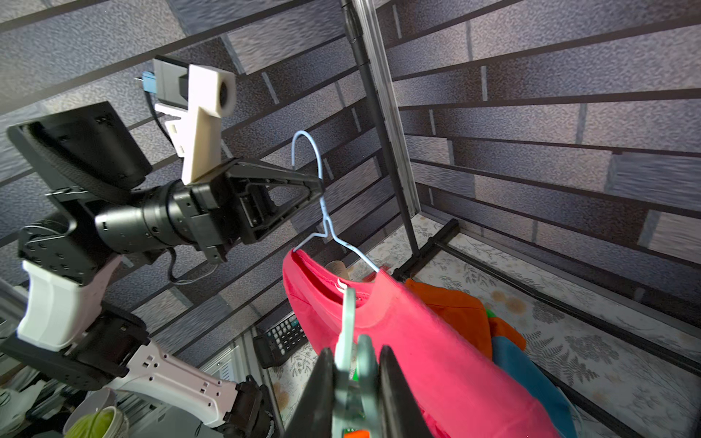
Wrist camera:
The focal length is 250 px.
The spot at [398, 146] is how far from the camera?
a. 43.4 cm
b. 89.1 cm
b
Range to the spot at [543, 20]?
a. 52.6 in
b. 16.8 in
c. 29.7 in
b
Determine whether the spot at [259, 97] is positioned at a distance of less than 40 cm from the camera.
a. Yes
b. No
b
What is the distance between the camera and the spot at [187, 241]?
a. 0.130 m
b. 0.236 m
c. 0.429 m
b
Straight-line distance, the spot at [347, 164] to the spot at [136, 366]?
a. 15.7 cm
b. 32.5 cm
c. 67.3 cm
c
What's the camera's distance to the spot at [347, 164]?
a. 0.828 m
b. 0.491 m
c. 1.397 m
a
